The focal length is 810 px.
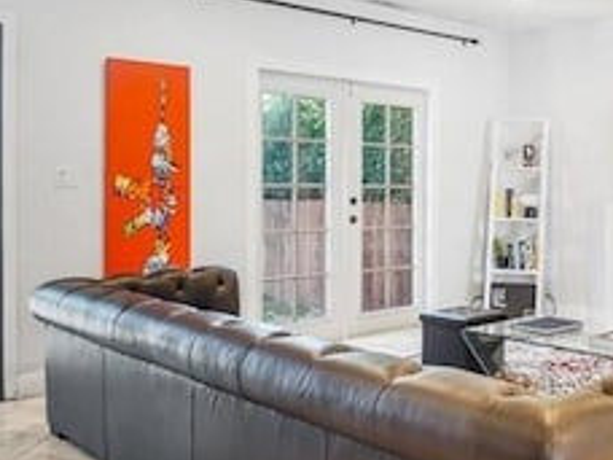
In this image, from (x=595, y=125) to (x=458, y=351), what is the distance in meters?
2.89

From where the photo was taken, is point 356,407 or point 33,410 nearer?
point 356,407

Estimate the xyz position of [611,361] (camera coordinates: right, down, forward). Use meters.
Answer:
(1.67, 0.73, 4.20)

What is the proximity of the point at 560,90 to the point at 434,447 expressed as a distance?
557cm

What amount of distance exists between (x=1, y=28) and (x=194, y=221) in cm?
150

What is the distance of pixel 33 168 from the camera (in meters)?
5.09

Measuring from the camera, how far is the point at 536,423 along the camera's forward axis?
4.98 ft

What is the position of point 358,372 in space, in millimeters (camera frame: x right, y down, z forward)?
(138, 351, 2011)

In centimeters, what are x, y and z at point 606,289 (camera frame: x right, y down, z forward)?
(239, 47, 613)

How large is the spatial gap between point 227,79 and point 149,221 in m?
1.10

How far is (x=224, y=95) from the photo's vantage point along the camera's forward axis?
5716mm

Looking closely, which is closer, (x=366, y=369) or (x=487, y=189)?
(x=366, y=369)

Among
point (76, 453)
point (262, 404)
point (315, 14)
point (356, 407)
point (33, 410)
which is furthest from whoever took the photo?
point (315, 14)

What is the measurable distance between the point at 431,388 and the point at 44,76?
154 inches

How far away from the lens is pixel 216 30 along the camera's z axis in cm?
569

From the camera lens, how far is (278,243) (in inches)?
238

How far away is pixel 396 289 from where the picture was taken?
6.70m

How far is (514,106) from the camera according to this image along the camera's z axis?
711cm

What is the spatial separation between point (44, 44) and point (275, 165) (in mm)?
1618

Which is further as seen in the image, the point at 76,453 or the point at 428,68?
the point at 428,68

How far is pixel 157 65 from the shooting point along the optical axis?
5.44 meters

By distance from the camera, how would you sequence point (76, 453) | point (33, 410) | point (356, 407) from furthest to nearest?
point (33, 410) > point (76, 453) > point (356, 407)

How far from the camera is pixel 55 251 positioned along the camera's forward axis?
5151 millimetres
